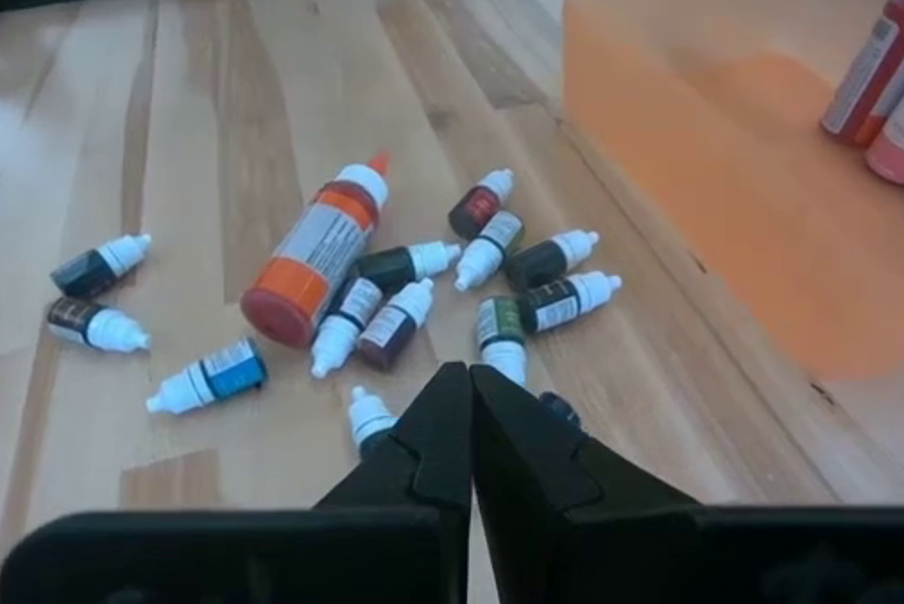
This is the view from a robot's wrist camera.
the larger red-orange bottle at (285, 302) broader than 2 inches
True or false?
false
Is the small food coloring vial at (90, 273) or is the larger red-orange bottle at (285, 302) the farther one from the camera?
the small food coloring vial
